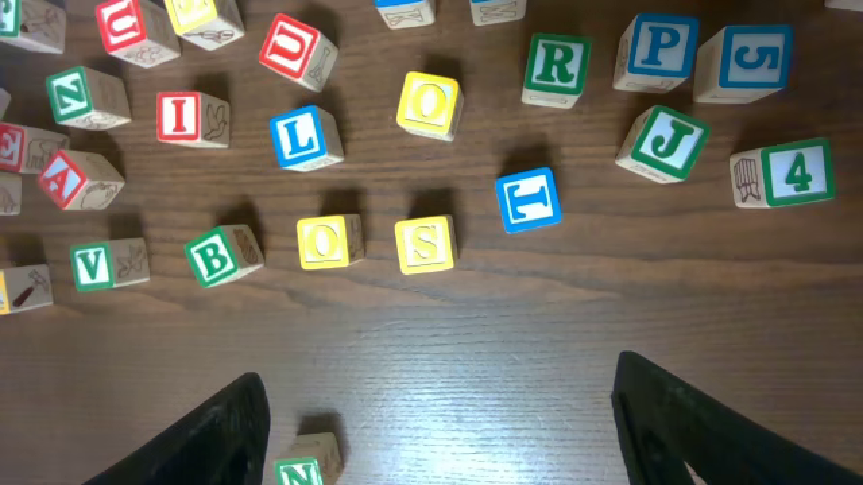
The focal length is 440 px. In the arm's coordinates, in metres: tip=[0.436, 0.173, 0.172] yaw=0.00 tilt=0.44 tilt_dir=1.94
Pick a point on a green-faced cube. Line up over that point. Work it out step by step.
Green-faced cube: at (784, 173)
Going straight down, the gripper lands at: (477, 291)
Error right in the image ≈ 0.151 m
Error up in the image ≈ 0.066 m
Image right, in the arm's axes = (cos(yaw), sin(yaw)) = (cos(0.00), sin(0.00)) = (1.000, 0.000)
Image up, in the arm's axes = (-sin(yaw), cos(yaw)) = (0.000, 1.000)
Move = error right × image right + error up × image up = 0.151 × (1.000, 0.000) + 0.066 × (0.000, 1.000) = (0.151, 0.066) m
New position = tip + move = (0.436, 0.173) + (0.151, 0.066) = (0.587, 0.239) m
Distance to move = √(0.151² + 0.066²) = 0.165 m
Lined up before the move (within 0.02 m)? 0.165 ≥ 0.02, so no
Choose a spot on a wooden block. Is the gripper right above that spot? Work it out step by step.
Wooden block: at (88, 99)
Going straight down, the gripper lands at: (477, 291)
Error right in the image ≈ -0.243 m
Error up in the image ≈ 0.121 m
Image right, in the arm's axes = (cos(yaw), sin(yaw)) = (cos(0.00), sin(0.00)) = (1.000, 0.000)
Image up, in the arm's axes = (-sin(yaw), cos(yaw)) = (0.000, 1.000)
Move = error right × image right + error up × image up = -0.243 × (1.000, 0.000) + 0.121 × (0.000, 1.000) = (-0.243, 0.121) m
New position = tip + move = (0.436, 0.173) + (-0.243, 0.121) = (0.193, 0.294) m
Distance to move = √((-0.243)² + 0.121²) = 0.271 m
Lined up (within 0.02 m)? 0.271 ≥ 0.02, so no
